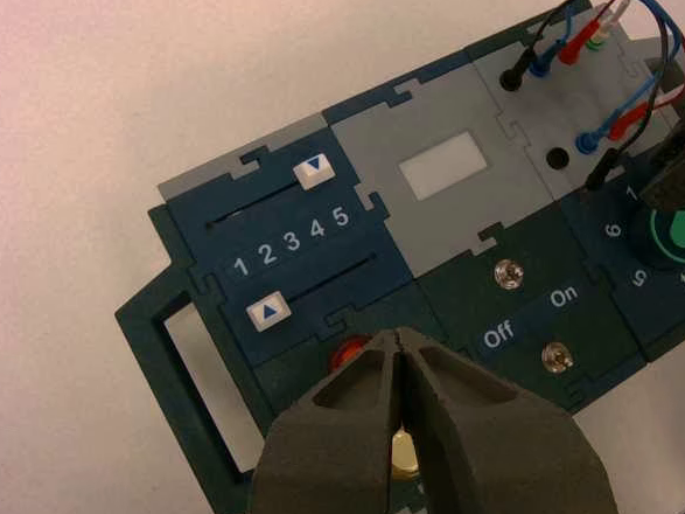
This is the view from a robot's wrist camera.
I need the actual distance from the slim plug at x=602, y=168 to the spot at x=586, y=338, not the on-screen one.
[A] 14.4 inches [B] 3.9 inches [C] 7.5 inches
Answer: B
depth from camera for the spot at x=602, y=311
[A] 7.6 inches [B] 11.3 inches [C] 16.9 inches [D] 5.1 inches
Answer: B
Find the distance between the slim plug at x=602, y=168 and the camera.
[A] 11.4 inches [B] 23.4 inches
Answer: A
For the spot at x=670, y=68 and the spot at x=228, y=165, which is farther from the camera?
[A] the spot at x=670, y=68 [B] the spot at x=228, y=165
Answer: A
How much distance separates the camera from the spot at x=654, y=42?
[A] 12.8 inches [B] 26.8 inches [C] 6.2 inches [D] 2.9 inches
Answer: A
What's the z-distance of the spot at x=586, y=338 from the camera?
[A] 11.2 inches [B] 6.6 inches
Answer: A
